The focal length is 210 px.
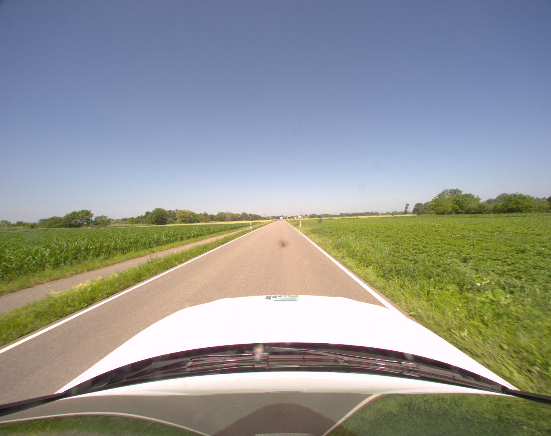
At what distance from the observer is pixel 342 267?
6.16 m

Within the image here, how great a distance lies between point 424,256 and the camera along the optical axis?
6.79m

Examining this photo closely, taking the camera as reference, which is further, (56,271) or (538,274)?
(56,271)

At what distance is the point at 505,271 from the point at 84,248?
16065 millimetres

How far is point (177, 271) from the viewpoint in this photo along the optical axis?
256 inches

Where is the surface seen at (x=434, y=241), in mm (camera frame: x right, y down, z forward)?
(7791, 1244, 10357)

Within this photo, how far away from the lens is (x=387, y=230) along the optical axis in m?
19.2

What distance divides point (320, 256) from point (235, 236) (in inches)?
445

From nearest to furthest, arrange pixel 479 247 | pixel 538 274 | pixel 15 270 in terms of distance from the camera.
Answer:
pixel 538 274, pixel 15 270, pixel 479 247

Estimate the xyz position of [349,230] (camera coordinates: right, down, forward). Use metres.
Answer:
(6.98, 1.33, 20.52)

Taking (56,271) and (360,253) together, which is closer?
(360,253)

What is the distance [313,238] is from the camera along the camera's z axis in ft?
45.2

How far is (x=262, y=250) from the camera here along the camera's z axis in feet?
31.8

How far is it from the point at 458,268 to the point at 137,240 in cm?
1683

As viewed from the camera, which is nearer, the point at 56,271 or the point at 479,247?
the point at 56,271

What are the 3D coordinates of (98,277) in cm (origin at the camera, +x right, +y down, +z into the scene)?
(-584, 193, 666)

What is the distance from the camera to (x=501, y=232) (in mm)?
13563

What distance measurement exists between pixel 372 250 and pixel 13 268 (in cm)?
1267

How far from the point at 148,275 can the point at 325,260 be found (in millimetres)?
5603

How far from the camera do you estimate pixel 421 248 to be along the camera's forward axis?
885cm

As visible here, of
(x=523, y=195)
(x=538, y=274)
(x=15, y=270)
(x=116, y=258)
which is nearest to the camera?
(x=538, y=274)

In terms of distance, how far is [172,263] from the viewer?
7.59 metres

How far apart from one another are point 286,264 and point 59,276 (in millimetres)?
8123
